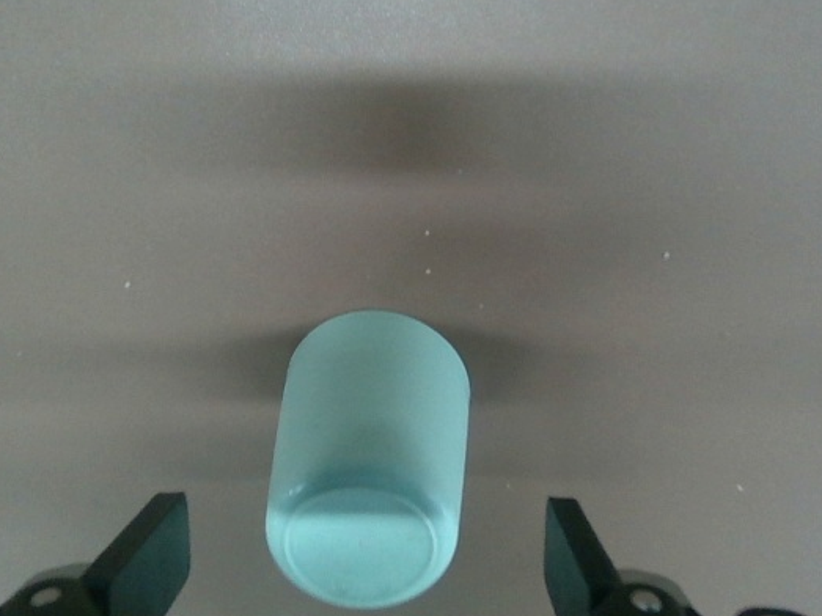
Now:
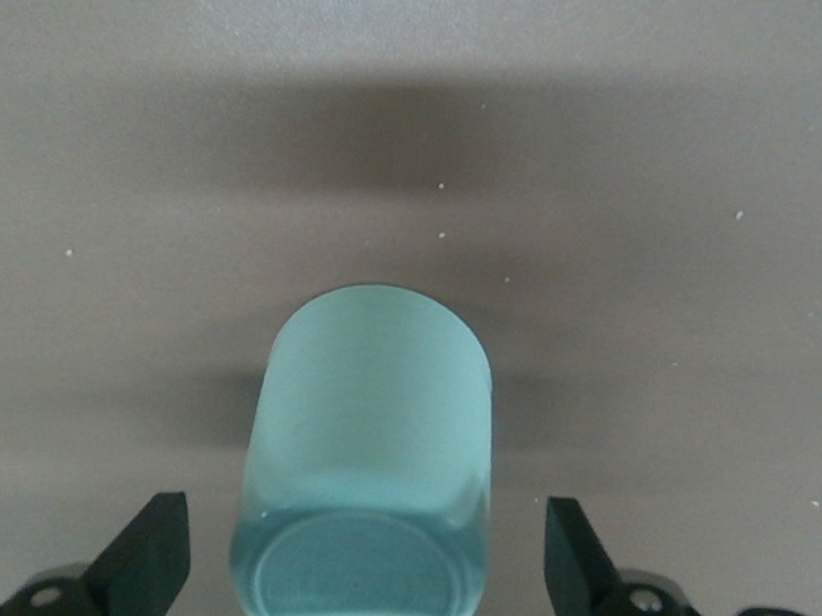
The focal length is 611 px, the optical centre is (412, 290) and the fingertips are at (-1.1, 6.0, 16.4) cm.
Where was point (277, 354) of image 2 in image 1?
[295, 364]
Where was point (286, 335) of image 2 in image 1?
[303, 348]
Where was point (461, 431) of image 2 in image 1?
[443, 431]
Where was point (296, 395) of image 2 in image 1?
[312, 400]
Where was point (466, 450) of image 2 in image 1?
[446, 445]
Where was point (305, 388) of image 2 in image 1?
[320, 395]
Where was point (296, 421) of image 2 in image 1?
[313, 422]
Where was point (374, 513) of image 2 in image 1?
[374, 490]
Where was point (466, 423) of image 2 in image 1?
[448, 425]
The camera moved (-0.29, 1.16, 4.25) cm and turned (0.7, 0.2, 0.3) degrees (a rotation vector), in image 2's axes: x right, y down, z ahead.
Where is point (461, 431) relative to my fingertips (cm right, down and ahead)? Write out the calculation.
In image 1: (443, 431)
Lens distortion: small
Without the rotation = (443, 431) rotated by (-0.7, -0.2, -0.3) degrees = (442, 439)
Parallax in x = 442 − 461 = -19 px
Pixels from centre = 442 − 412 = 30 px
Depth = (focal length × move right − pixels from centre × move ahead) / parallax = (611 × (-0.29) − 30 × 4.25) / (-19) = (-177.19 − 127.5) / (-19) = -304.69 / (-19) = 16.0 cm
Right of the camera = (x − centre x) × depth / focal length = (461 − 412) × 16.0 / 611 = 1.3 cm
Down from the camera = (y − centre y) × depth / focal length = (431 − 290) × 16.0 / 611 = 3.7 cm
Offset = (right, down, depth) − fingertips = (1.3, 3.7, 16.0) − (-1.1, 6.0, 16.4) = (2.4, -2.3, -0.4) cm
Would the fingertips close on that exact spot? no
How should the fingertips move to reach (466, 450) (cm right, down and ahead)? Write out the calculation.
In image 1: (446, 445)
Lens distortion: small
Without the rotation = (446, 445) rotated by (-0.7, -0.2, -0.3) degrees = (445, 453)
Parallax in x = 445 − 466 = -21 px
Pixels from centre = 445 − 412 = 33 px
Depth = (focal length × move right − pixels from centre × move ahead) / parallax = (611 × (-0.29) − 33 × 4.25) / (-21) = (-177.19 − 140.25) / (-21) = -317.44 / (-21) = 15.1 cm
Right of the camera = (x − centre x) × depth / focal length = (466 − 412) × 15.1 / 611 = 1.3 cm
Down from the camera = (y − centre y) × depth / focal length = (450 − 290) × 15.1 / 611 = 4.0 cm
Offset = (right, down, depth) − fingertips = (1.3, 4.0, 15.1) − (-1.1, 6.0, 16.4) = (2.4, -2.0, -1.3) cm
Would the fingertips close on that exact spot? no
